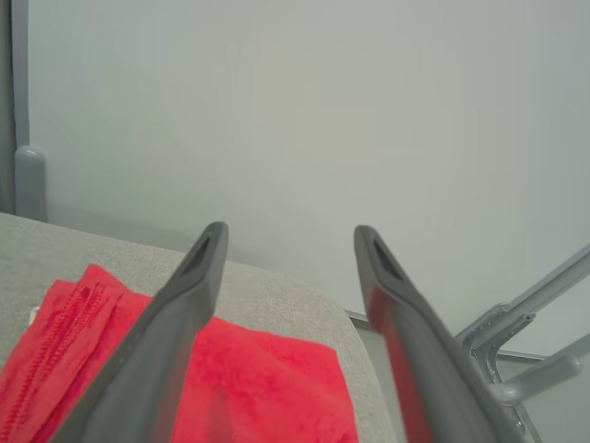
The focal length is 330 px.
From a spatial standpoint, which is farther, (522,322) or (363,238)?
(522,322)

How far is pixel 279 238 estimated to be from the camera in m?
0.592

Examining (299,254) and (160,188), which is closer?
(160,188)

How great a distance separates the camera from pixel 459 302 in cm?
76.1

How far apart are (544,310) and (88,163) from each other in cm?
100.3

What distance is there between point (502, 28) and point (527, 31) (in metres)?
0.035

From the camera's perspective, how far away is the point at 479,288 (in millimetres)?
731

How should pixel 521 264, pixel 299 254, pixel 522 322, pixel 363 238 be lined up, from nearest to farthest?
pixel 363 238 < pixel 299 254 < pixel 521 264 < pixel 522 322

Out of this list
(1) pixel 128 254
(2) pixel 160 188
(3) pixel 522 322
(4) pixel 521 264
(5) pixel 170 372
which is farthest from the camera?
(3) pixel 522 322

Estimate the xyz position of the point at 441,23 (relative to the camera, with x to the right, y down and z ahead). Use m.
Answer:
(0.180, -0.244, 0.383)

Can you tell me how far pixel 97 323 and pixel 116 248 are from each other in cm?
11.3

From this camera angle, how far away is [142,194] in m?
0.511

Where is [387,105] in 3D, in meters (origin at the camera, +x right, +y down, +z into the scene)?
(0.130, -0.163, 0.446)

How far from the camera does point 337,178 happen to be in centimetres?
51.8

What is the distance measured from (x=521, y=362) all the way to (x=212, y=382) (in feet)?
3.412

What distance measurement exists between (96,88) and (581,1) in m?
0.624

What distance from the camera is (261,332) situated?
9.56 inches

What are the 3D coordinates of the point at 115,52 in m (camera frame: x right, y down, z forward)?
(-0.219, -0.206, 0.379)

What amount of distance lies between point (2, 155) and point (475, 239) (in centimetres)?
81.3

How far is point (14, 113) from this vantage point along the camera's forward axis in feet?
1.365

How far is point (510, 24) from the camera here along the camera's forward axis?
387 millimetres

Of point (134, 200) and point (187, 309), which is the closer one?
point (187, 309)

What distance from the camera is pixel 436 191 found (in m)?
0.545
